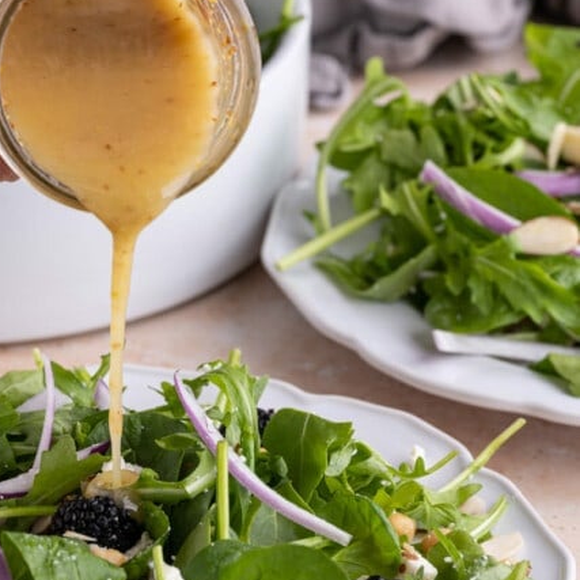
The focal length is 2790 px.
Q: Say the depth of the sliced red onion at pixel (249, 474). (in mm) Answer in a sentence.
A: The z-distance from the camera to the sliced red onion at pixel (249, 474) is 700 mm.
Q: I'd like the distance from the camera to the spot at (101, 147). (in mm) Answer in a sentence.
A: The spot at (101, 147) sits 670 mm from the camera.
Q: Is the gap between the camera and the spot at (321, 302) smaller than 1800 mm? Answer yes or no.
A: yes
Q: Along the viewing direction, how far away is the spot at (558, 488)? (in mm) Answer in a sentence.
A: Along the camera's viewing axis, the spot at (558, 488) is 792 mm out.
Q: Checking: how far is the spot at (432, 310) from my camera right now? (in mm) Answer in a sentence.
A: The distance from the camera to the spot at (432, 310) comes out to 834 mm.
Q: Checking: how far is the spot at (558, 488) from the sliced red onion at pixel (249, 474)? (in mm) Answer in a sentence.
A: As the crow flies, the spot at (558, 488) to the sliced red onion at pixel (249, 474) is 131 mm.
